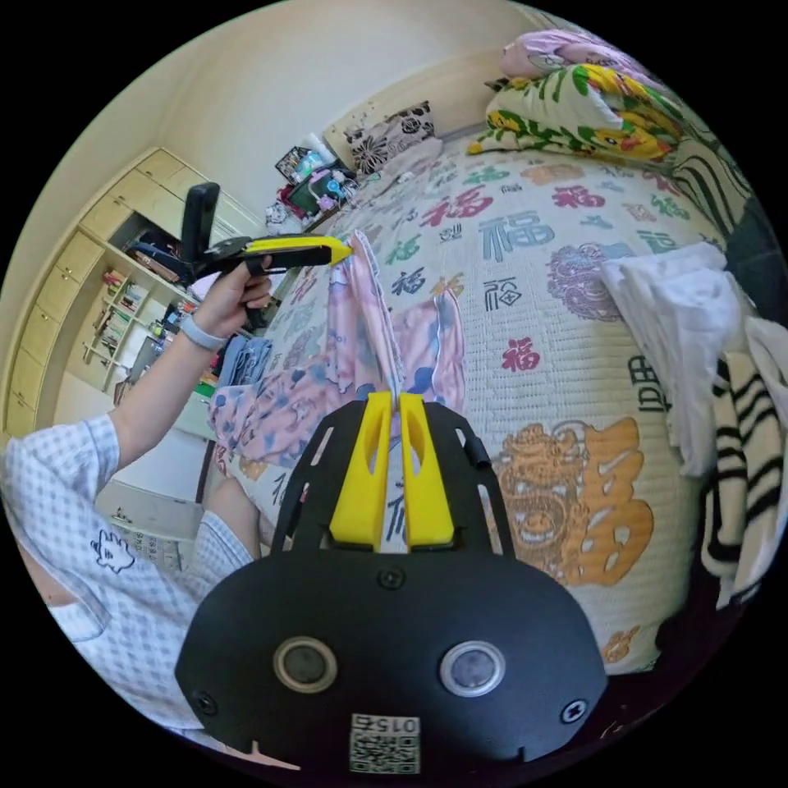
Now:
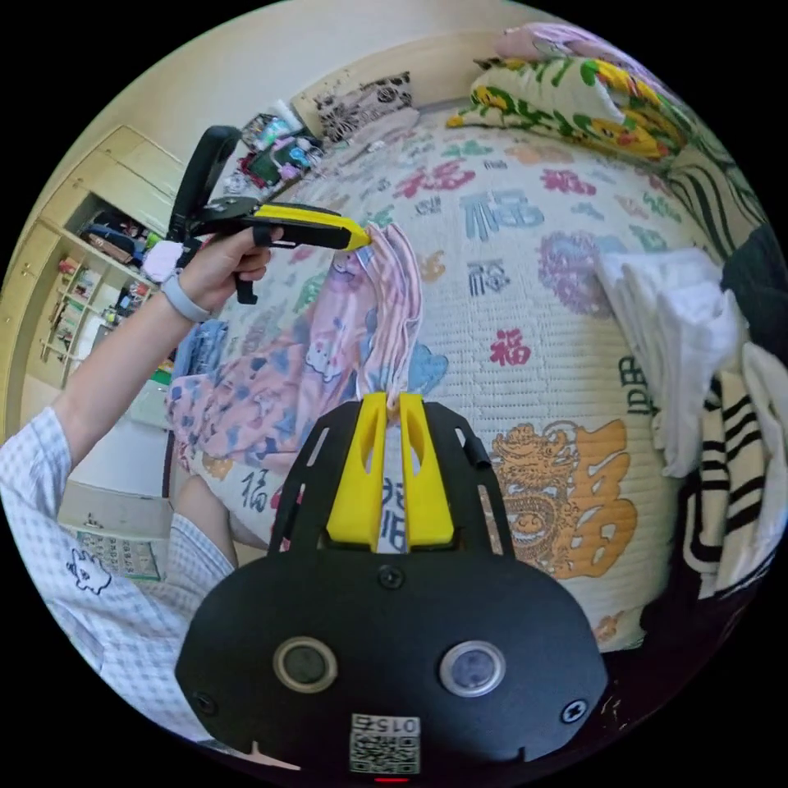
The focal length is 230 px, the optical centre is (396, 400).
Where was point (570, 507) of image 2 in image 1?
[580, 508]
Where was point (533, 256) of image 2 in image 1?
[543, 270]
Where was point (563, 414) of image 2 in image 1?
[572, 414]
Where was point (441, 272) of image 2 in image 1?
[460, 292]
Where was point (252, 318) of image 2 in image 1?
[294, 337]
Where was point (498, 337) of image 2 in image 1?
[510, 346]
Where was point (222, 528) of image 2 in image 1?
[250, 526]
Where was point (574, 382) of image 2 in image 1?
[582, 383]
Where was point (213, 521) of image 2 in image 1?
[242, 519]
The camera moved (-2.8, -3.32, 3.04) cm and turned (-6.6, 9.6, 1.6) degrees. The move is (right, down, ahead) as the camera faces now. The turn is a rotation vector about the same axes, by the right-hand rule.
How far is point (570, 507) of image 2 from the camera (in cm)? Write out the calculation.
In image 1: (580, 508)
Lens distortion: too large to triangulate
Depth by eye: about 20.1 cm
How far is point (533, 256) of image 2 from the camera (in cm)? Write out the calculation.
In image 1: (543, 270)
Lens distortion: too large to triangulate
Depth by eye: about 29.3 cm
